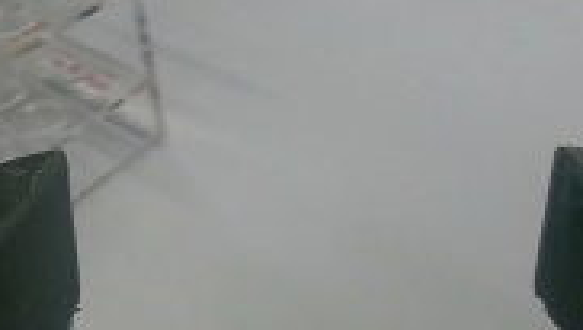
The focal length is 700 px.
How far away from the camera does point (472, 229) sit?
0.236 m

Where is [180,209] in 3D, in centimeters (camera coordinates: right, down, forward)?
(-3.9, 1.6, 24.6)

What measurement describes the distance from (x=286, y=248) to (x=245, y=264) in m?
0.015

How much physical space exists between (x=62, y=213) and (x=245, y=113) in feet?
0.638

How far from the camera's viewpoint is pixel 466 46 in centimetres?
31.5

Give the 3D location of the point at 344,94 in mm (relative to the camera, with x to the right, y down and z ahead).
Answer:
(21, -29, 292)

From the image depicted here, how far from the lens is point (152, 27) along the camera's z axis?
0.336 metres

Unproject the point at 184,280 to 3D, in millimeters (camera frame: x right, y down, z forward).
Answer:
(-35, 37, 223)

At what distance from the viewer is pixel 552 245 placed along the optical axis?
0.098 meters

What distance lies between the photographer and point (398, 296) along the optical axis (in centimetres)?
21.7

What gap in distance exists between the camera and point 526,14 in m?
0.332

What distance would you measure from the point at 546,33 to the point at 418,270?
15.2 cm

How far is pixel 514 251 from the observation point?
0.229 metres

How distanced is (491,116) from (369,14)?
0.089 metres

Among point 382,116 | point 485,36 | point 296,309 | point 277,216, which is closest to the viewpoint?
point 296,309

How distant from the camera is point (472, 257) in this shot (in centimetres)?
22.7

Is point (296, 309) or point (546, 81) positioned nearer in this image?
point (296, 309)

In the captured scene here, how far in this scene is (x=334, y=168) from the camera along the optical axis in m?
0.260

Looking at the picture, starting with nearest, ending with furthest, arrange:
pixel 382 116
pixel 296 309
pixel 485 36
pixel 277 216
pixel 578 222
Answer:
pixel 578 222 < pixel 296 309 < pixel 277 216 < pixel 382 116 < pixel 485 36

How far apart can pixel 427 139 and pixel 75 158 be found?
0.442ft

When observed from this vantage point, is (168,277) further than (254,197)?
No

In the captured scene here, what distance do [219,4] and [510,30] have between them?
0.454ft

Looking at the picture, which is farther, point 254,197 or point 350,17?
point 350,17
